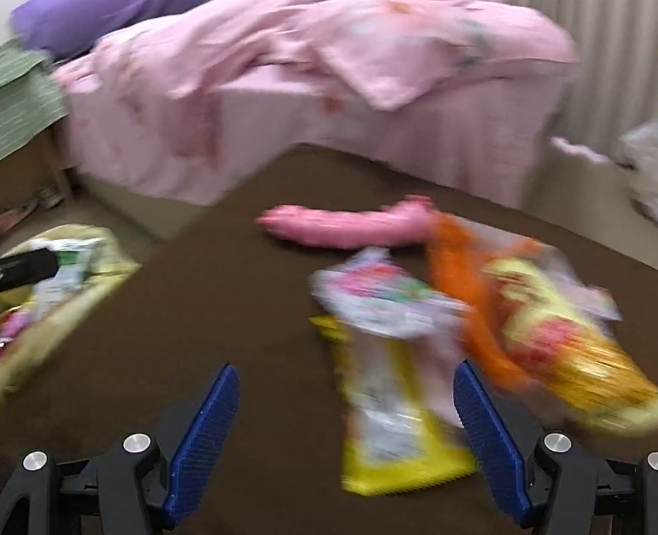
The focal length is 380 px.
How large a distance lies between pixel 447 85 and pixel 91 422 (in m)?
0.471

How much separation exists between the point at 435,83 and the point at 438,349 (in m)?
0.311

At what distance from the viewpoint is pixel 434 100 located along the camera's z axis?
1.295ft

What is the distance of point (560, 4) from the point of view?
4.281 ft

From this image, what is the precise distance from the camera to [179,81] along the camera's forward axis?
1.834 ft

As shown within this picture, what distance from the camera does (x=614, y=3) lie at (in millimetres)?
1104

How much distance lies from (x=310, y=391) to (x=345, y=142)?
34.8 cm

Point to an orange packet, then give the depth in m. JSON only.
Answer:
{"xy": [462, 276], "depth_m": 0.241}

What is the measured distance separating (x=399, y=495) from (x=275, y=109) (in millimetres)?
507

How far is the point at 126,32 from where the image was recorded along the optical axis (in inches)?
27.69

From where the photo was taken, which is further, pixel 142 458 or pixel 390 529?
pixel 390 529

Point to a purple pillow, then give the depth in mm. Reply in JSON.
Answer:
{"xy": [112, 4], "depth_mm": 1375}

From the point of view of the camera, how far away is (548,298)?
19.0 cm

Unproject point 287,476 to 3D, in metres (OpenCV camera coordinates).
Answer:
(-0.023, 0.112, 0.181)

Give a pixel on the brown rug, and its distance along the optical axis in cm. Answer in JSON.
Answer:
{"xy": [284, 472], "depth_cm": 18.2}

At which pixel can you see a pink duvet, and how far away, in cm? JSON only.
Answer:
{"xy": [321, 60], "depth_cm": 43.9}

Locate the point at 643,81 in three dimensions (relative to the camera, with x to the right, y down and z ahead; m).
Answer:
(1.557, -0.945, 1.235)

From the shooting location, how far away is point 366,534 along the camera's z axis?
0.157 metres

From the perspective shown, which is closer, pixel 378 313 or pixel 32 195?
pixel 378 313

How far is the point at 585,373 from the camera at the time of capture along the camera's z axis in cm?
13.9

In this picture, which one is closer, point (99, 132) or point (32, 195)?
point (99, 132)

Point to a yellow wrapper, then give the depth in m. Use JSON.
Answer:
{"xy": [395, 430], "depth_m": 0.185}
